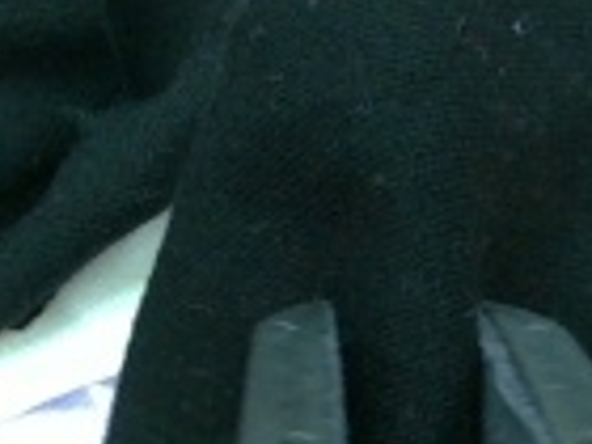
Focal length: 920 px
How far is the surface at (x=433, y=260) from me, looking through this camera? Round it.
roughly 10 cm
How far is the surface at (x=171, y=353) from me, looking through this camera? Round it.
roughly 10 cm
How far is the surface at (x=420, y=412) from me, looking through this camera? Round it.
roughly 9 cm
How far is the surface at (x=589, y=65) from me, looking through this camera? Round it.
roughly 10 cm
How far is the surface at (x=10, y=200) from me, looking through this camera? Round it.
roughly 13 cm
